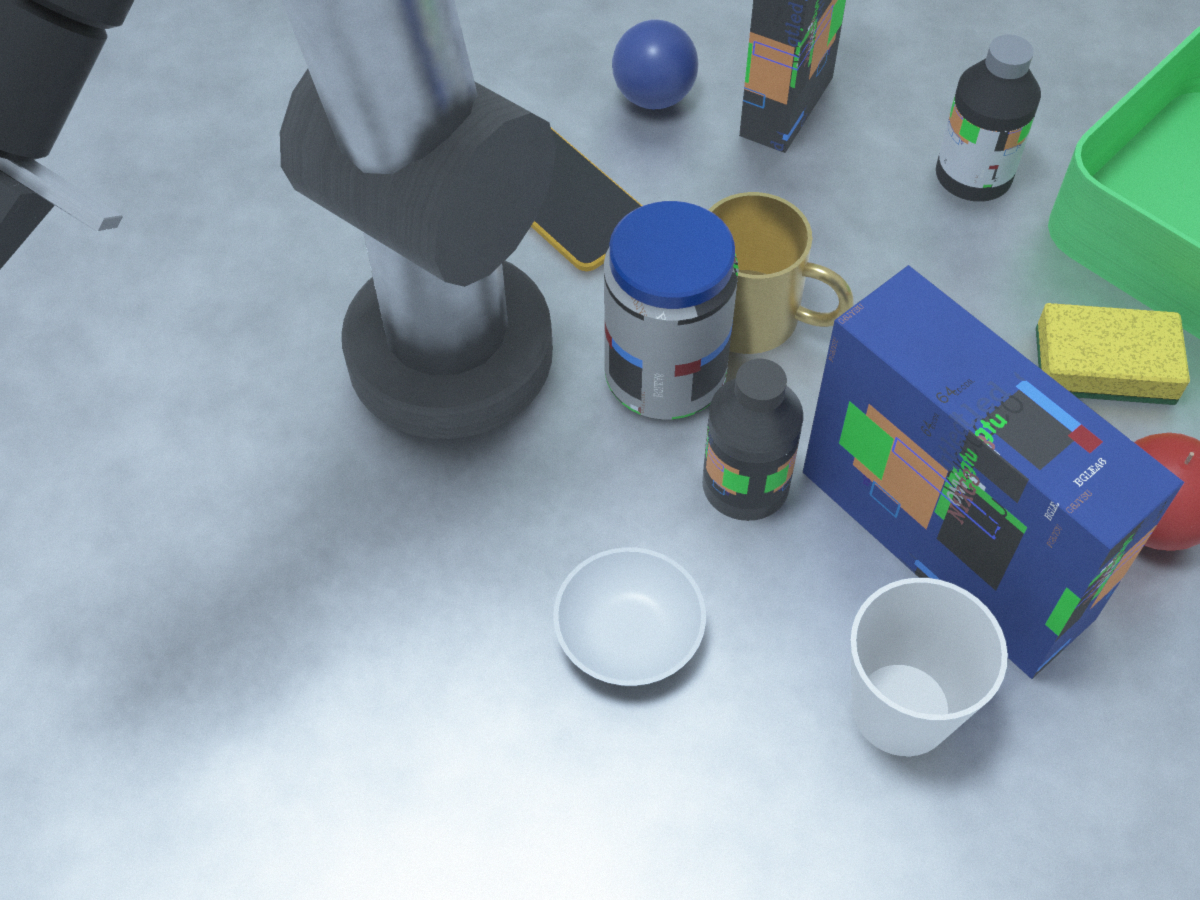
1. How much distance separates the camera from the sponge at (1114, 352)? Use millimetres.
Roughly 977 mm.
2. Measure the mug at (770, 250) to the sponge at (1114, 352), straight line. Use millimetres.
Roughly 243 mm.
3. Tell me how far into the scene the ball at (655, 64) sits, measured from the camera. Use millimetres.
Roughly 1088 mm.
4. For the jar at (668, 308) and the mug at (770, 250), which is farther from the camera?
The mug.
5. Need depth of the point at (974, 5) from the camera. Use millimetres.
Roughly 1203 mm.
6. What's the as-the-crow-flies distance from the ball at (655, 64) to the point at (129, 761)? Use millimetres.
Roughly 615 mm.
